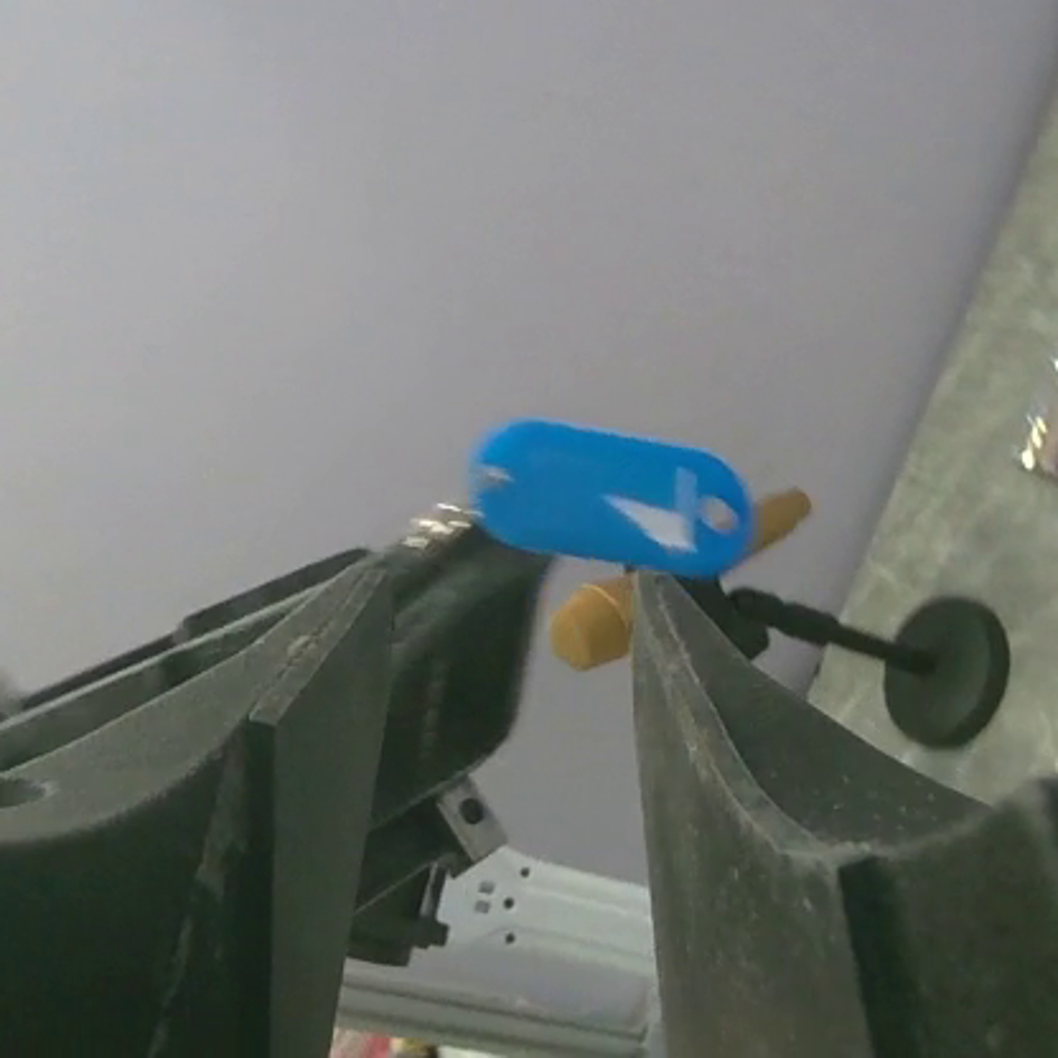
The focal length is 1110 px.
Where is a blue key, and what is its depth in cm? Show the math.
Position in the image: (606, 499)
Endpoints: (471, 474), (752, 522)
Size in pixels = sqrt((752 - 471)^2 + (522 - 474)^2) = 285 px
Actual size: about 4.7 cm
Distance = focal length * actual size / size in pixels = 1110 * 4.7 / 285 = 18.3 cm
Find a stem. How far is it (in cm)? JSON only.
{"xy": [949, 672], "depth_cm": 76.8}
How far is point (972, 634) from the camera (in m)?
0.762
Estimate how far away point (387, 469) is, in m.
0.839
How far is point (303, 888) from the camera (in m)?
0.096
